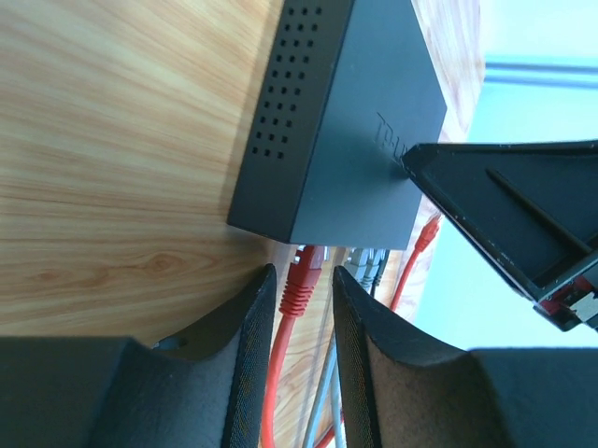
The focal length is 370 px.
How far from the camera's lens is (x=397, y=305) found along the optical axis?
39.7 cm

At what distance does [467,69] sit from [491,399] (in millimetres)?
432

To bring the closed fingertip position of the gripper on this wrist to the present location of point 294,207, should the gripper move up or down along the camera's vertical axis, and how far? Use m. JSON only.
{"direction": "up", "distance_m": 0.026}

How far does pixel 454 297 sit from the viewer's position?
54.9 centimetres

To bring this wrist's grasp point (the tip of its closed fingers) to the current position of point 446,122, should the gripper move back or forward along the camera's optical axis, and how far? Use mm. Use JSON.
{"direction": "forward", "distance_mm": 215}

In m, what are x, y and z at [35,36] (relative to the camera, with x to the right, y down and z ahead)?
(-0.048, -0.034, 0.064)

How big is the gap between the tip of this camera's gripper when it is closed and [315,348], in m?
0.089

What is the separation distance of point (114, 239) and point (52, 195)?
0.018 metres

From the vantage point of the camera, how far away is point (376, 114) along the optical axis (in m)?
0.138

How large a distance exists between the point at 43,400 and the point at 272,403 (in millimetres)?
147

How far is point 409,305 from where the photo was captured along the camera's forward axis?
0.460 m

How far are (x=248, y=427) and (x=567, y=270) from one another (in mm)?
119

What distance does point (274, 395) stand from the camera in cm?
16.1

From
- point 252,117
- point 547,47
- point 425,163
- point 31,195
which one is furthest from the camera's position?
point 547,47

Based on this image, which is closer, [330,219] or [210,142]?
[210,142]

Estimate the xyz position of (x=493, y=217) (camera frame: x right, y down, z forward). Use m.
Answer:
(0.076, -0.004, 0.147)

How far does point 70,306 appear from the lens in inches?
3.22

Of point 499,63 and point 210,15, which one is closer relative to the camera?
point 210,15

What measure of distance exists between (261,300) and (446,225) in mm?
498

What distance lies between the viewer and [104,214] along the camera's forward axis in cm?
8.3

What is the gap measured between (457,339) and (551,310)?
446mm

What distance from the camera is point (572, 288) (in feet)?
0.450

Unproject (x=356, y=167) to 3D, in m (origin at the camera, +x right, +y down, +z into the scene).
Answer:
(0.019, -0.022, 0.136)

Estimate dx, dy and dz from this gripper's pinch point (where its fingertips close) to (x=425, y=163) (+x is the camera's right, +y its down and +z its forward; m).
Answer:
(0.054, -0.048, 0.012)

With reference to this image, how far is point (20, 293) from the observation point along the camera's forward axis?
72 mm

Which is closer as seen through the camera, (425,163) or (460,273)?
(425,163)

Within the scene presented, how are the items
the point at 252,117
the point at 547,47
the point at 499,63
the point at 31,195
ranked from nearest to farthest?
the point at 31,195 < the point at 252,117 < the point at 547,47 < the point at 499,63
